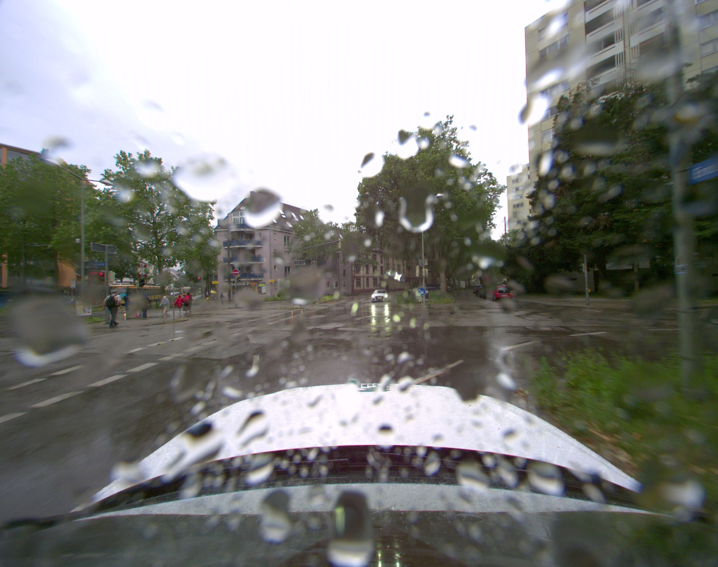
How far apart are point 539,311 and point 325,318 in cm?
2781

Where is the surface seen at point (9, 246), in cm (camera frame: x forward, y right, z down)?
(3059, -4040, -399)

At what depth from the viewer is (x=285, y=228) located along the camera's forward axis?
159 feet

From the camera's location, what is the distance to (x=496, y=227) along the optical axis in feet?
177

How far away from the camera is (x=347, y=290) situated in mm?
63578

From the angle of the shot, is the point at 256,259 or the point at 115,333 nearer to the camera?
the point at 115,333

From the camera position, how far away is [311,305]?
22.4m

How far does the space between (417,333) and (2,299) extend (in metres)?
58.4

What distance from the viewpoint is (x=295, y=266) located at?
5025 centimetres

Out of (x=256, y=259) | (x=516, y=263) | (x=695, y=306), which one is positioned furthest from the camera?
(x=256, y=259)

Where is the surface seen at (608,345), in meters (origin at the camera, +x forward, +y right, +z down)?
(6.13, 5.58, 1.44)

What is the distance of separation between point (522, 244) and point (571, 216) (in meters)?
9.76

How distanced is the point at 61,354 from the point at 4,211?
39.9 metres

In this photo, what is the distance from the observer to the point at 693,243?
56.8 ft

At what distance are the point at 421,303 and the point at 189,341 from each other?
14.9 metres

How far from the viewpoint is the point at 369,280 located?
7155 cm

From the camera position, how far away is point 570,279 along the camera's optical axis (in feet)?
114

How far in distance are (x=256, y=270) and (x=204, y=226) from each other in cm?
1623

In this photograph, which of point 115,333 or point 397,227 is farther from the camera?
point 397,227

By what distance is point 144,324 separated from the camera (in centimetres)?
1340

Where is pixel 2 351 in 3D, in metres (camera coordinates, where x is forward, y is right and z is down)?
(7.61, -10.25, 1.93)

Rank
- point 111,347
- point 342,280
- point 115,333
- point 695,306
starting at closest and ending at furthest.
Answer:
point 111,347 < point 115,333 < point 695,306 < point 342,280

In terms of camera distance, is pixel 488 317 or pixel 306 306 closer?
pixel 488 317
